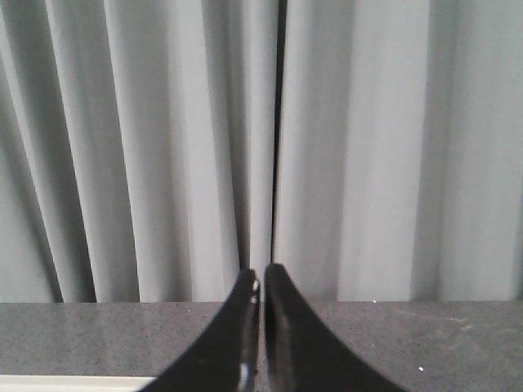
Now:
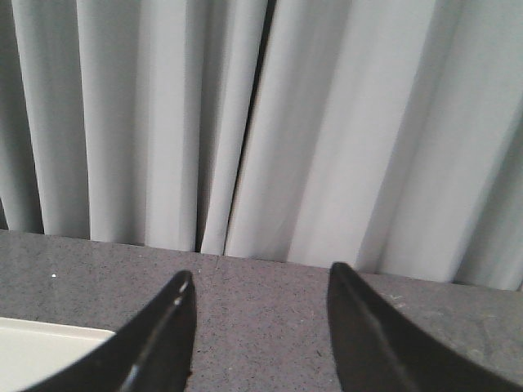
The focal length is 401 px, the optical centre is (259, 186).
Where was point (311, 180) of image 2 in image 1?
[347, 211]
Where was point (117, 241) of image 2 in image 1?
[165, 299]
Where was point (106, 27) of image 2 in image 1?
[141, 97]
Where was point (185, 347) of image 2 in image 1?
on the gripper
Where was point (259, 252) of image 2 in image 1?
[307, 294]
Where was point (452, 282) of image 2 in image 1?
[517, 298]
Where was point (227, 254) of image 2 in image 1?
hidden
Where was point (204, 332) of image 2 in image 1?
[261, 373]
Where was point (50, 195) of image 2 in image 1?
[100, 262]
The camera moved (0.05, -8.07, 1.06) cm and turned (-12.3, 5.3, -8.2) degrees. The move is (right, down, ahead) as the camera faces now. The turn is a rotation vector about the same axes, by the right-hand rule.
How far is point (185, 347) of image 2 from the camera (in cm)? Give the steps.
Same point in image 1: it moves with the camera, so can't triangulate
Depth by eye ≈ 9.4 cm
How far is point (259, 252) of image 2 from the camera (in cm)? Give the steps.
Same point in image 1: (307, 294)
Lens distortion: small
With the camera's turn undone = (307, 294) rotated by (12.3, -5.3, 8.2) degrees = (259, 208)
Shift in y = 208 - 252 = -44 px
Pixels from centre = 208 - 186 = 22 px
Depth = (focal length · move down - pixels from centre · move ahead) / shift = (401 · (-8.07) - 22 · 1.06) / (-44) = (-3236.07 - 23.32) / (-44) = -3259.39 / (-44) = 74.1 cm
